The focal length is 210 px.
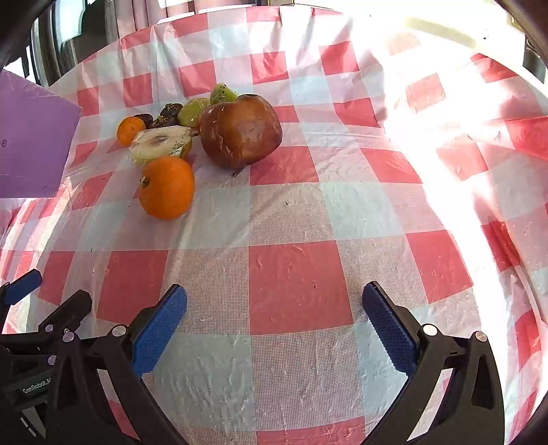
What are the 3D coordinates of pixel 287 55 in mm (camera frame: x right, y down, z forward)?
(19, -260, 242)

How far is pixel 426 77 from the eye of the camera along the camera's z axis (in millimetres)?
157

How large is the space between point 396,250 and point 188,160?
19.9 cm

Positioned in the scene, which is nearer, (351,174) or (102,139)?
(351,174)

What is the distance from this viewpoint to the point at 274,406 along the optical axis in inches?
3.04

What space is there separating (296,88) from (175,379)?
1.143 ft

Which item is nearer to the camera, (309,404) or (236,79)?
(309,404)

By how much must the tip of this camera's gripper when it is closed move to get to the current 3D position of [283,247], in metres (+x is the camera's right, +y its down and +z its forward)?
(0.004, -0.024, 0.003)

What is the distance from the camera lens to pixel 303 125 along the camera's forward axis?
0.744 feet

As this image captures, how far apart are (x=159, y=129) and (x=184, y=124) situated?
6.5 cm

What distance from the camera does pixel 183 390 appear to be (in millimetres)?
80

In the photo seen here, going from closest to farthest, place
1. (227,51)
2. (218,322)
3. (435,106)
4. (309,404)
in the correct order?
(309,404), (218,322), (435,106), (227,51)

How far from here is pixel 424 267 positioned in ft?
0.391

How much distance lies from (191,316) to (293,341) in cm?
5.8

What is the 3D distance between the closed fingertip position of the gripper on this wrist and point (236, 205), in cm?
6.5

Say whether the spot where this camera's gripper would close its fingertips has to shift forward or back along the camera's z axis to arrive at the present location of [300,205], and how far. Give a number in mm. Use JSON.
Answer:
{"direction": "forward", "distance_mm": 23}

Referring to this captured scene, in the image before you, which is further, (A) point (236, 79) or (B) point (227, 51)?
(A) point (236, 79)

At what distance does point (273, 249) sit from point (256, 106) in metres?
0.104

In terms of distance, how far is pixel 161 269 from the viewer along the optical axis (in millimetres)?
122

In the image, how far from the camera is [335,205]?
0.152 metres

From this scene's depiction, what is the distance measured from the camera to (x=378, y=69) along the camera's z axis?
21.1 centimetres

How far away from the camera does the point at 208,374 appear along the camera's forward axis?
0.087m

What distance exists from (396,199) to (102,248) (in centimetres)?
24.9

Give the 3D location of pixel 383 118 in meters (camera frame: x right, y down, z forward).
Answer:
(0.147, -0.147, 0.231)

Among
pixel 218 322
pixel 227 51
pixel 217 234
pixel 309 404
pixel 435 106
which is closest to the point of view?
pixel 309 404

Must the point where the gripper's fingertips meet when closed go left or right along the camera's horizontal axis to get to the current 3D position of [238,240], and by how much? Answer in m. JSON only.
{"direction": "left", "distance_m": 0.025}

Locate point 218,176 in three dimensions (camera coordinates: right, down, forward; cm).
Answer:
(-4.8, -4.4, 17.4)
